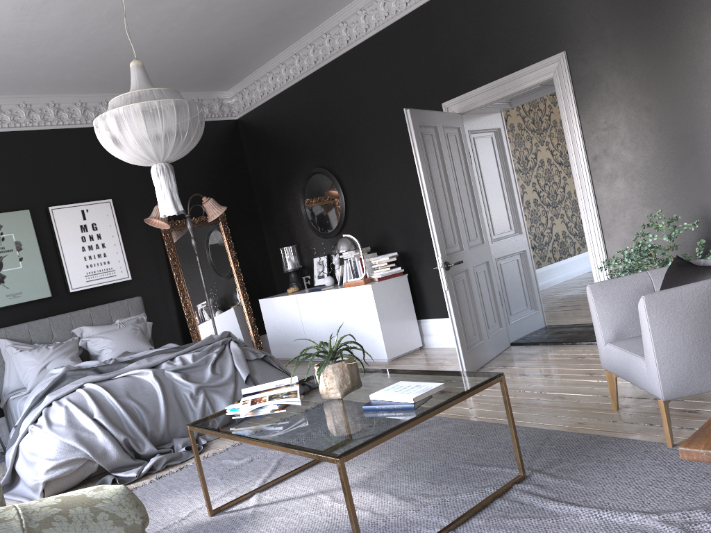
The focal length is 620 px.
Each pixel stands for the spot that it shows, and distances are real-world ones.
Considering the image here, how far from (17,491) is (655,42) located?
6035mm

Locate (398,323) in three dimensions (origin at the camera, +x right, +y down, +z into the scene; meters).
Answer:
(0.48, 0.49, 6.82)

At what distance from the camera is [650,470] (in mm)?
2922

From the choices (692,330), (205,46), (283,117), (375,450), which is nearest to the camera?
(692,330)

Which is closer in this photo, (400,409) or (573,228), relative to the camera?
(400,409)

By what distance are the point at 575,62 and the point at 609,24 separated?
38cm

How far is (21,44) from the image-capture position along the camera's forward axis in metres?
5.87

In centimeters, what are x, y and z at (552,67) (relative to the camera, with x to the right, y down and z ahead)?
(168, -180, 524)

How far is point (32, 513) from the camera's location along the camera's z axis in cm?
130

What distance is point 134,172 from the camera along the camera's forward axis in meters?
8.10

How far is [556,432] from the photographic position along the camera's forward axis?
366 centimetres

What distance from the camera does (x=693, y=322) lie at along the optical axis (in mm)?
3020

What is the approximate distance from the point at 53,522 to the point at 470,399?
3.77 meters

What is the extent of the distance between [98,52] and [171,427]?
4.04m

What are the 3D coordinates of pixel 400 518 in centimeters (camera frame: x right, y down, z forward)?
(22, 117, 301)

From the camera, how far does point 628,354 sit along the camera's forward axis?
338cm

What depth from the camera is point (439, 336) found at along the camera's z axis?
6.88 m

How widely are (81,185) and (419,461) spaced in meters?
5.95

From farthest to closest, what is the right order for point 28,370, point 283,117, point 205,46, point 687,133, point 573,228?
point 573,228 > point 283,117 > point 205,46 > point 28,370 > point 687,133

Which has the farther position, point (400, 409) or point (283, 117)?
point (283, 117)

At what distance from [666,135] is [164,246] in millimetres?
6119

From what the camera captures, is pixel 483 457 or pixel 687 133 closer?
pixel 483 457

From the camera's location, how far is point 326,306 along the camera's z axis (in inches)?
288
